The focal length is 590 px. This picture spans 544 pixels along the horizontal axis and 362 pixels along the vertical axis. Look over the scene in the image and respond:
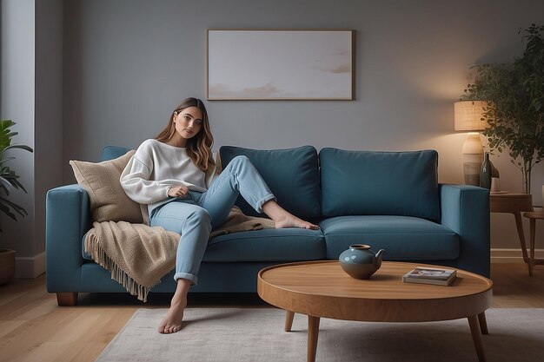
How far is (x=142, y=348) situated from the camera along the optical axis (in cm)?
221

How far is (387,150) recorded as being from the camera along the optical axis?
4336mm

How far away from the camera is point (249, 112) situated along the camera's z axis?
430 centimetres

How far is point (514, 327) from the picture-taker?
2.52 metres

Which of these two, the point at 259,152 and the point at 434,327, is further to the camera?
the point at 259,152

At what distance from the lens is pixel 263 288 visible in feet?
6.89

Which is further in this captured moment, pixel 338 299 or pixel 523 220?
pixel 523 220

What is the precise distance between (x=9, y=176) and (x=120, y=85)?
3.61ft

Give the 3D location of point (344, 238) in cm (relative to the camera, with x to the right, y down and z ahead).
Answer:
(37, 29, 301)

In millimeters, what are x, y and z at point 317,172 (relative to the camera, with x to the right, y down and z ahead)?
(288, -55, 3703)

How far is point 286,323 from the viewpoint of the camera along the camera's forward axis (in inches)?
96.7

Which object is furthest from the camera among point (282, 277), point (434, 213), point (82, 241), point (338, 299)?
point (434, 213)

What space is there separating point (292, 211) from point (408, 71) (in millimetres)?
1529

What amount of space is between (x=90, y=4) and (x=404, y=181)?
2569mm

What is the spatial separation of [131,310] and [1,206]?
1.18 metres

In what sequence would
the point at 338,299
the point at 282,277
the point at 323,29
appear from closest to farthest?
the point at 338,299, the point at 282,277, the point at 323,29

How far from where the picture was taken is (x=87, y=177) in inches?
121

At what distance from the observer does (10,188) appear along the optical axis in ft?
12.0

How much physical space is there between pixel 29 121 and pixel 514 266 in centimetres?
349

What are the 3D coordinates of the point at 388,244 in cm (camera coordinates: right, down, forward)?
(60, 32, 300)

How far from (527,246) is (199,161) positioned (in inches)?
105

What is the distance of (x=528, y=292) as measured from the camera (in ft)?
10.9

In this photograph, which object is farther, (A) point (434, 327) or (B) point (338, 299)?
(A) point (434, 327)
